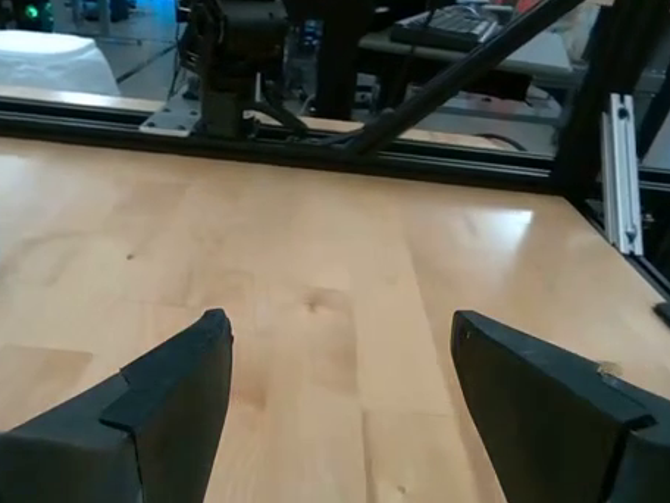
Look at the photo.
**which of the surface at (222,205) and the surface at (266,369) does the camera see from farther away**
surface at (222,205)

**From this vantage point, how far off is the surface at (188,56) in cm? Digits only.**
45.3

**The surface at (188,56) to the surface at (363,38), how far in cm? Digits only.**
49.9

**Give me the depth of the surface at (406,478). Give it in cm. Digits only.**
20.8

**Tell me: the surface at (363,38) or the surface at (49,61), which is nearer the camera?**
surface at (363,38)

**What's the range from the camera to the surface at (572,378) in cm? Digits only.**
7.3

**How far apart are the surface at (49,61) and the surface at (572,378) in real space, point to point in cm? Digits only.**
225.8

